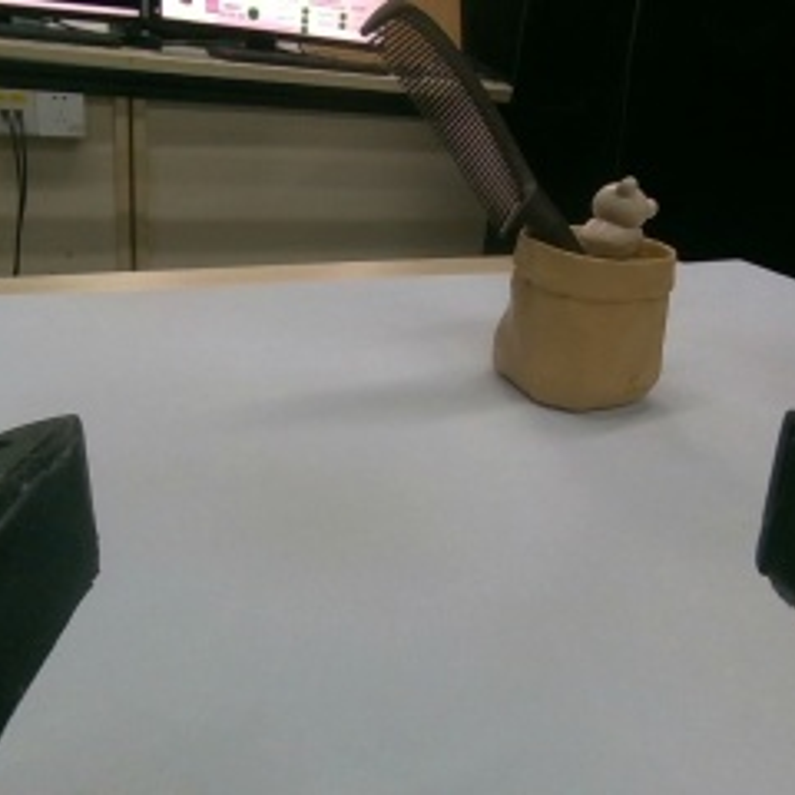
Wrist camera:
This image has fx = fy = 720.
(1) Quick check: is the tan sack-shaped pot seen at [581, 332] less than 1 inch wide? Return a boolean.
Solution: False
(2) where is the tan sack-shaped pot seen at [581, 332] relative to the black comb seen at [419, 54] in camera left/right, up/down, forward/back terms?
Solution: Right 3.1 inches / down 4.5 inches / forward 1.3 inches.
